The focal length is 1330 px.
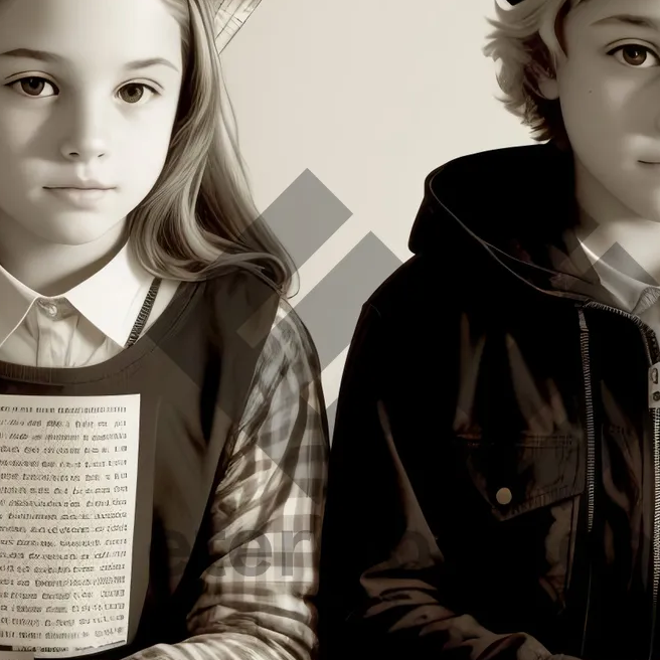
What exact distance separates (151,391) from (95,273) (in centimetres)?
11

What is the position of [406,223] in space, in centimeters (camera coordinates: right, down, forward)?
(8, -11, 138)

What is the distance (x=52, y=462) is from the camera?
1047 mm

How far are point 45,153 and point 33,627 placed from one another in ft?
1.19

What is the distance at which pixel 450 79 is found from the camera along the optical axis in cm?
135

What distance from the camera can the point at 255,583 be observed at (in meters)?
1.08

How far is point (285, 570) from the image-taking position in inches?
42.8

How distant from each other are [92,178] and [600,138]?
375 millimetres

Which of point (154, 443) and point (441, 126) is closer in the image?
point (154, 443)

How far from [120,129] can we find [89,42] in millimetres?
65

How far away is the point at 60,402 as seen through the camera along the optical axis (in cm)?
105

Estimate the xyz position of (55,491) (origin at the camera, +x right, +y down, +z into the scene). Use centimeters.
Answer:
(-21, 12, 105)

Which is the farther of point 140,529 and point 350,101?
point 350,101

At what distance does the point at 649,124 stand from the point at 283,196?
19.7 inches

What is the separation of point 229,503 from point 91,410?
0.45ft

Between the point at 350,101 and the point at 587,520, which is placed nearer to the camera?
the point at 587,520

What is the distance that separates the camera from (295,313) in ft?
3.75

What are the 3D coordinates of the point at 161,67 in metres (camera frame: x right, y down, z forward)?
(-0.13, -0.20, 1.02)

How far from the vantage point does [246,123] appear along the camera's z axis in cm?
137

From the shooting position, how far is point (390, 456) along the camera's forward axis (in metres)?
1.05

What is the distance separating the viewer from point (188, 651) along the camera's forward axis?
103cm
